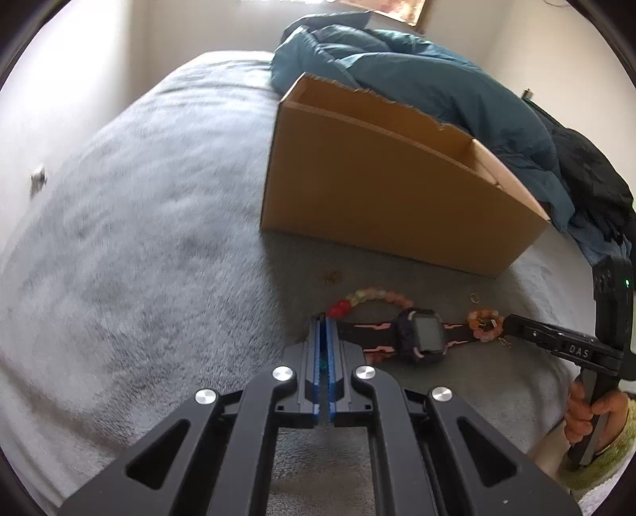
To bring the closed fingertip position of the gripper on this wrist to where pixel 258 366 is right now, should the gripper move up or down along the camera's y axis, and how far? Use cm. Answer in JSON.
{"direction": "down", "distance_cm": 2.4}

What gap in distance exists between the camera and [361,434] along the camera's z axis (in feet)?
0.399

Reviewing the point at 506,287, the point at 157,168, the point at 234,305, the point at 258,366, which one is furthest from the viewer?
the point at 506,287

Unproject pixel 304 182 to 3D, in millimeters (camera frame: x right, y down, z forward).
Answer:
(-10, -62, 171)

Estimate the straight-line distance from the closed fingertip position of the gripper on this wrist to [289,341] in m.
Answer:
0.030

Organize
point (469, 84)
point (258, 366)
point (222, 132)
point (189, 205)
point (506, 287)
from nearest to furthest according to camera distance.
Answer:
point (258, 366), point (189, 205), point (506, 287), point (222, 132), point (469, 84)

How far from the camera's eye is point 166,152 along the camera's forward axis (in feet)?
0.818

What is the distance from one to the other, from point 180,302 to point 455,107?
658mm

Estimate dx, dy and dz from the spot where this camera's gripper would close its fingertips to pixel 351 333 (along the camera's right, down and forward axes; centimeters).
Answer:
(2.1, 0.6, 2.0)

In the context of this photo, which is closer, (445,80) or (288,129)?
(288,129)

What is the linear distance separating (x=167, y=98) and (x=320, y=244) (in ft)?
1.853

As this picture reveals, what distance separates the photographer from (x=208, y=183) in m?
0.227

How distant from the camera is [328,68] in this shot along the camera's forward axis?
41.0 centimetres

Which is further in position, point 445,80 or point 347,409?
point 445,80

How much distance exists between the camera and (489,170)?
280 millimetres

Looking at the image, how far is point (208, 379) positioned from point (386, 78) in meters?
0.603

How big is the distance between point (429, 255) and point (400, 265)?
35 mm

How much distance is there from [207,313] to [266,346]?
0.045m

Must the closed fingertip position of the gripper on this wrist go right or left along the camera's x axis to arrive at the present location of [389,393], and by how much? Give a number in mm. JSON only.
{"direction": "right", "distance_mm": 22}

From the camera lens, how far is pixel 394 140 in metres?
0.139

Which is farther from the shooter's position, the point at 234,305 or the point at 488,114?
the point at 488,114

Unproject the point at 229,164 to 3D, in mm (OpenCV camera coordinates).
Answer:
(-104, -121, 256)

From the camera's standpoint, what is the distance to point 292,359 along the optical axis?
8.8cm

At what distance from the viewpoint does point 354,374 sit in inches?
3.03

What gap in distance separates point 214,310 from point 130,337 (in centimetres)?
6.3

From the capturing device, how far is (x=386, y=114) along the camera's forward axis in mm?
303

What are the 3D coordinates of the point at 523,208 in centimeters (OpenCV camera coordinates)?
(19.6, -5.7, 16.8)
